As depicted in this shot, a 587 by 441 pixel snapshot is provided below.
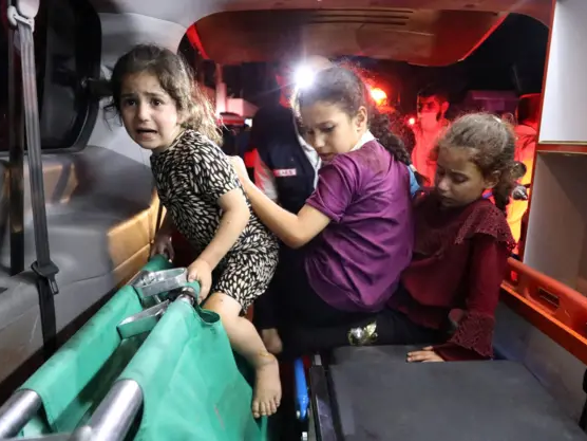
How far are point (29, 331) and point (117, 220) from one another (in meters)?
0.42

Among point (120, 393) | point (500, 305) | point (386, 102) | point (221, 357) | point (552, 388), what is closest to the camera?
point (120, 393)

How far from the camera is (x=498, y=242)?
105cm

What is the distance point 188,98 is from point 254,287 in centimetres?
47

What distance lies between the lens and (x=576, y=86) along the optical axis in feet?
4.21

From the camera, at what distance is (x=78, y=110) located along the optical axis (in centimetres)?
147

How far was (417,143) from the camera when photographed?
2.31 metres

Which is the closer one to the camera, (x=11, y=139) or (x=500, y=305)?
(x=11, y=139)

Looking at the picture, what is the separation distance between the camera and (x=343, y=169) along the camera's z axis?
1061 mm

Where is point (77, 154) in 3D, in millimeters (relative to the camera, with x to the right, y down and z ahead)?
(-595, -181, 1332)

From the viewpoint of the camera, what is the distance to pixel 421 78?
2345 millimetres

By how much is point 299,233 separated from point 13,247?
22.1 inches

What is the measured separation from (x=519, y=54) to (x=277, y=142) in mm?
1495

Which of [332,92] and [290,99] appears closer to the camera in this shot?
[332,92]

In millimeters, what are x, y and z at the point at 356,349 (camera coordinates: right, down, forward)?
(145, 297, 1099)

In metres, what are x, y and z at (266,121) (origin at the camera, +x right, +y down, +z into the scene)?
(-0.08, -0.31, 1.49)

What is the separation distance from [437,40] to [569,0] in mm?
544

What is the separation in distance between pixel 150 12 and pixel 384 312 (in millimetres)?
1081

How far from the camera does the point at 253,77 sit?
84.4 inches

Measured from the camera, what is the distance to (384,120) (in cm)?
124

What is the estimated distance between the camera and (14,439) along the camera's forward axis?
0.50m

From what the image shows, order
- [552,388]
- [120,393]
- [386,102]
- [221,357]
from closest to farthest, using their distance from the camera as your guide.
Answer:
[120,393]
[221,357]
[552,388]
[386,102]

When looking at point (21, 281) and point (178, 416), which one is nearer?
point (178, 416)
